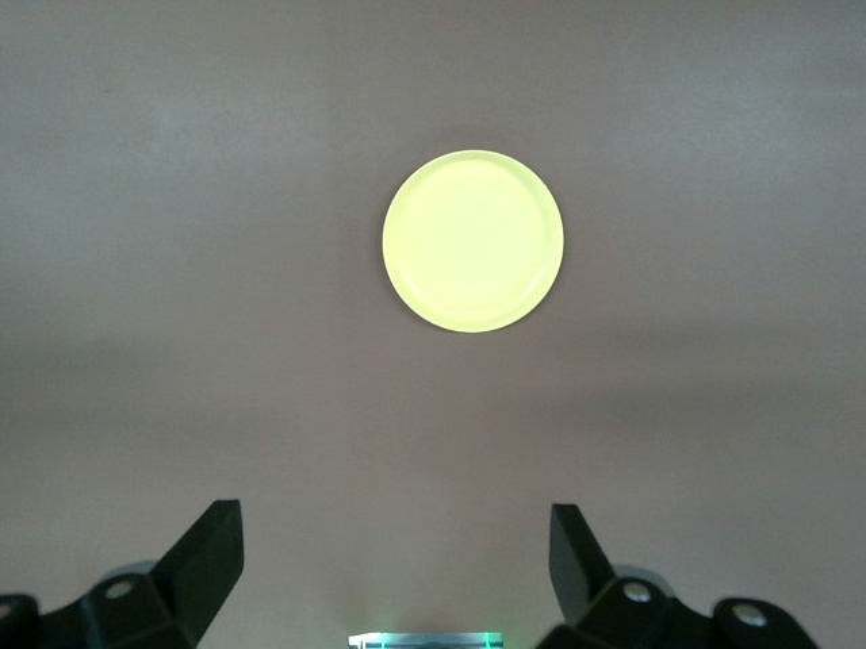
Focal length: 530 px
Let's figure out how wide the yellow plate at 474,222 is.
182 mm

